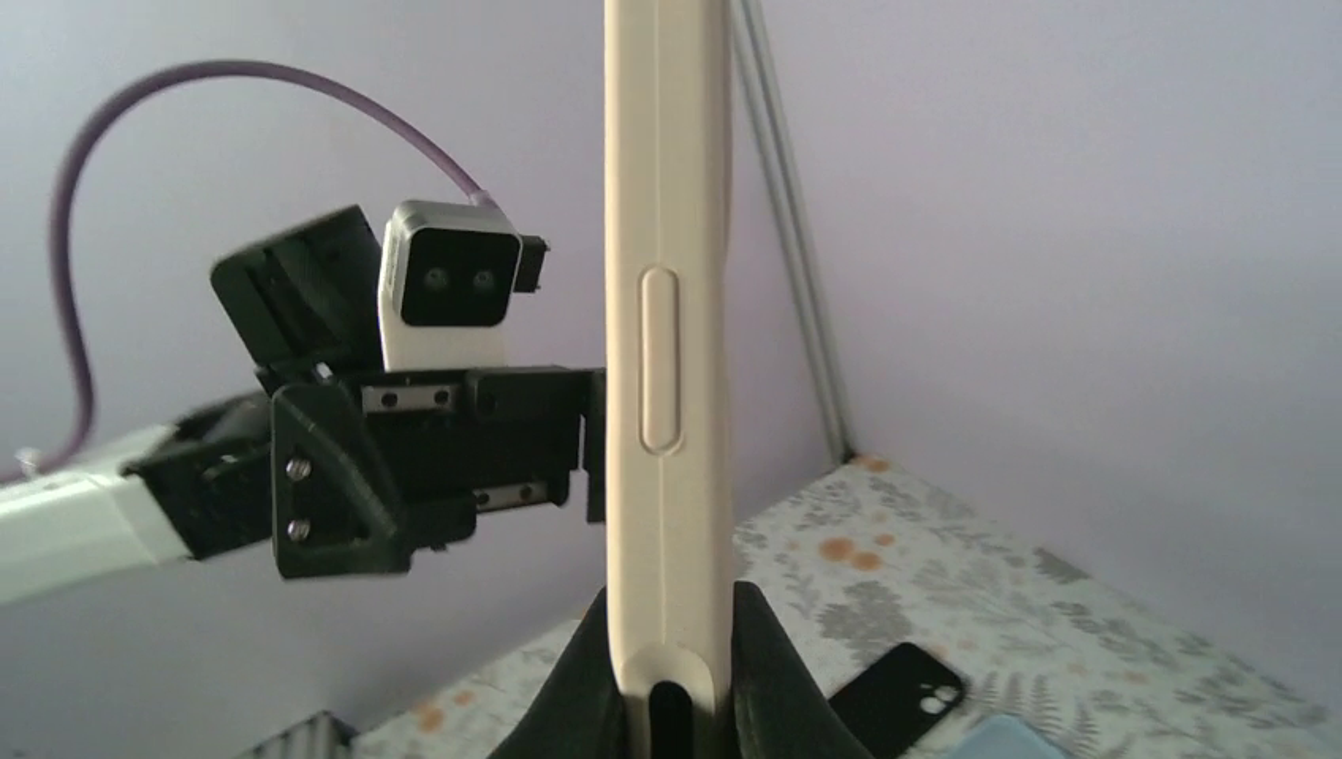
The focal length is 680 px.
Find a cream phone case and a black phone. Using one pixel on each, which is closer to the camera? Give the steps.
Cream phone case: at (668, 114), depth ≈ 6.5 cm
Black phone: at (901, 696), depth ≈ 59.1 cm
Compare the depths: 6.5 < 59.1
Answer: cream phone case
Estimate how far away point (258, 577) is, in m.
0.71
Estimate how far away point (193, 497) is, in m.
0.30
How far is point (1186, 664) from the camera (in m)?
0.55
